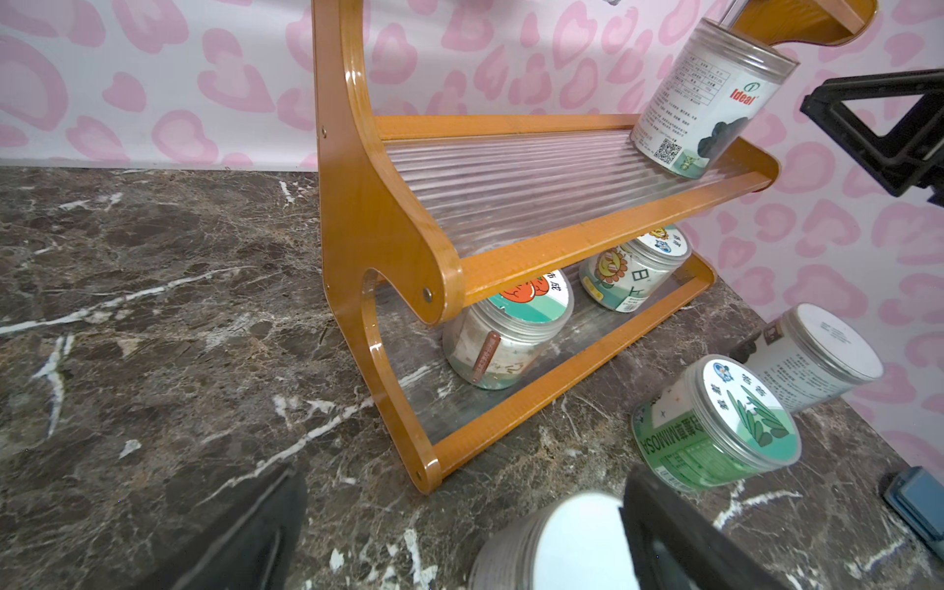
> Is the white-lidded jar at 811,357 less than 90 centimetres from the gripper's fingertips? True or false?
True.
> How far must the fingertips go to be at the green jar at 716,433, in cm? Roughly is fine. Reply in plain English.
The Euclidean distance from the gripper fingertips to the green jar at 716,433 is 24 centimetres.
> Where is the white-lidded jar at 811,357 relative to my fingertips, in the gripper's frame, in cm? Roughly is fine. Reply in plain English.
Using the gripper's own axes, the move from the fingertips to the white-lidded jar at 811,357 is 34 centimetres to the right, 11 centimetres down and 20 centimetres forward.
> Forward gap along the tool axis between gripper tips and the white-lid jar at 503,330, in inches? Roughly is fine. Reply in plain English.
Only counting the approach direction, the white-lid jar at 503,330 is forward of the fingertip plane by 5 inches.
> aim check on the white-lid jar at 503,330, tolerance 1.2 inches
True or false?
False.
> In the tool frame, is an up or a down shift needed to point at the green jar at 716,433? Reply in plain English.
To aim directly at the green jar at 716,433, the end effector must shift, in its own frame, down.
